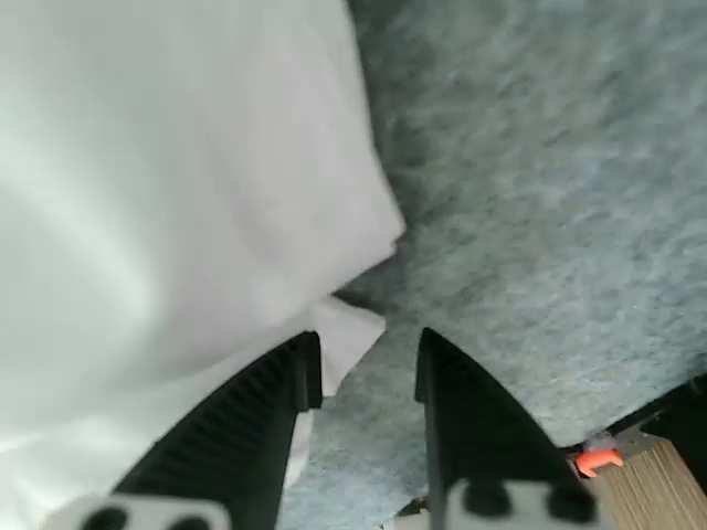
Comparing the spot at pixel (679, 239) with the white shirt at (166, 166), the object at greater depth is the spot at pixel (679, 239).
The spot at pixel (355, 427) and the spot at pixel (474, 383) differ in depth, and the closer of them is the spot at pixel (474, 383).
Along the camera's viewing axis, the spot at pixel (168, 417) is 14.8 cm out.
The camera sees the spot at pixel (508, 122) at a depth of 10.4 cm.
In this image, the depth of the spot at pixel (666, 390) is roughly 20.6 cm.
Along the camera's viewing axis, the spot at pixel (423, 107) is 9.8 cm out.
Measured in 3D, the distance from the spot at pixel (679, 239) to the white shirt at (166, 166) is 13.4 cm.
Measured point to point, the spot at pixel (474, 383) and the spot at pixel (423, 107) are 5.7 cm apart.
